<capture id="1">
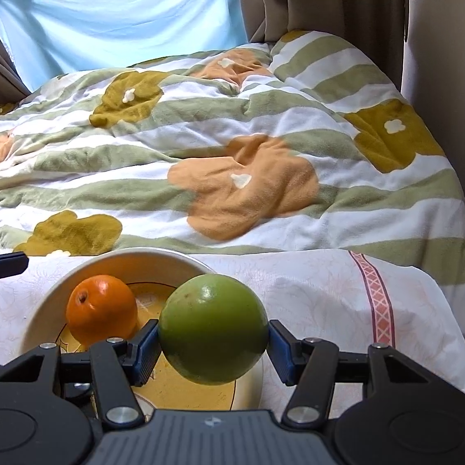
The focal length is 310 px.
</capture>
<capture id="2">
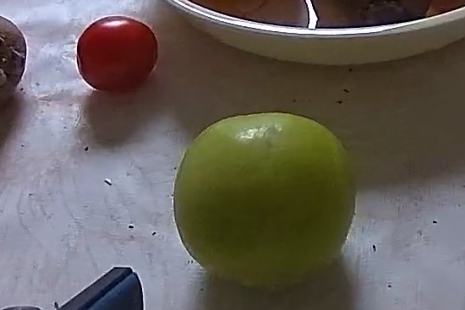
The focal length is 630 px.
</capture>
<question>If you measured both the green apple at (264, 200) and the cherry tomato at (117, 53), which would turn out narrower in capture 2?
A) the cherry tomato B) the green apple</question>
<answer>A</answer>
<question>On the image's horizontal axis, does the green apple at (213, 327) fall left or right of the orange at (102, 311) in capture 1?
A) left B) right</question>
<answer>B</answer>
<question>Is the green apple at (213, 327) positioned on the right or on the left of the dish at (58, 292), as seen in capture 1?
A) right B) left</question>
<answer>A</answer>
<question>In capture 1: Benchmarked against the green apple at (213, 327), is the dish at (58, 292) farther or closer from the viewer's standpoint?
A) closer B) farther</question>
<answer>B</answer>
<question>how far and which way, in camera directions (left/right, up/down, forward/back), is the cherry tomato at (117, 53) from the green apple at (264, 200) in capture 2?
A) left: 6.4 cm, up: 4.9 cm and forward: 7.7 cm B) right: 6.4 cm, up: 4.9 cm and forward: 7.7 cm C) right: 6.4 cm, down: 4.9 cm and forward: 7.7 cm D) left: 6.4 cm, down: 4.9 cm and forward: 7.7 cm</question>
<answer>A</answer>
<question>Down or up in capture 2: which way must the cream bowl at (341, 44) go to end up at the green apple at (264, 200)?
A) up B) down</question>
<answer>B</answer>
